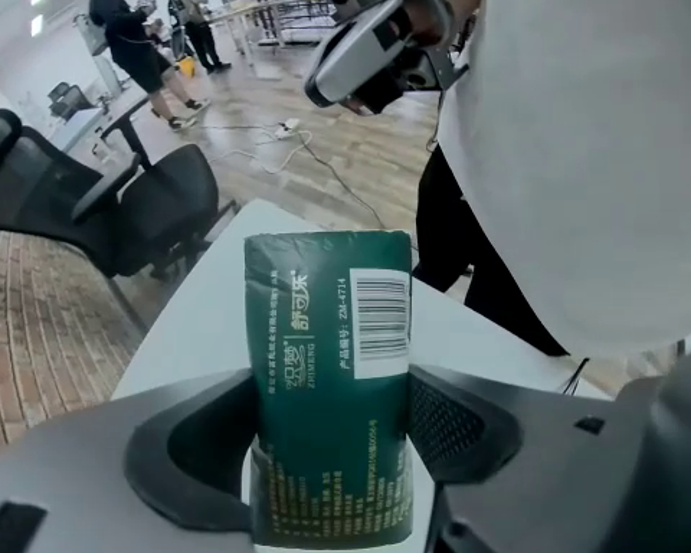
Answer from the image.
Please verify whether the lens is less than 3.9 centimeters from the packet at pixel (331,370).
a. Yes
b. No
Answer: b. No
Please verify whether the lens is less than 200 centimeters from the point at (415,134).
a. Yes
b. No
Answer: a. Yes
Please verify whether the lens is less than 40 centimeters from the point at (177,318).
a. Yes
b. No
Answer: a. Yes
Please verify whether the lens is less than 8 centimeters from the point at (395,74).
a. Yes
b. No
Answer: b. No
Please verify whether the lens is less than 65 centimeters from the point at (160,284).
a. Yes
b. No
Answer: b. No
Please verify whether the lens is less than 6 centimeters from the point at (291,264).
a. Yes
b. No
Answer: b. No
